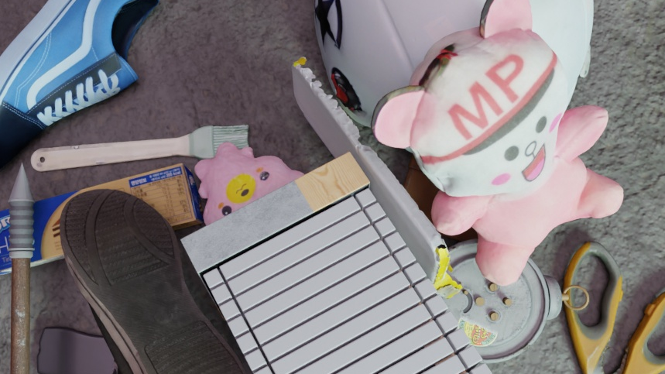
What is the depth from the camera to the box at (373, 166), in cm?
57.7
